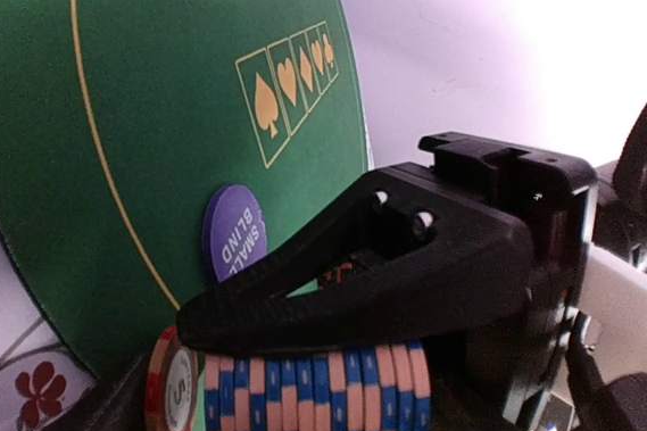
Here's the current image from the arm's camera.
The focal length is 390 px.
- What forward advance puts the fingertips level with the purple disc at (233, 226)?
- 6.4 cm from the fingertips.
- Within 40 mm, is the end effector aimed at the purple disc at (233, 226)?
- Yes.
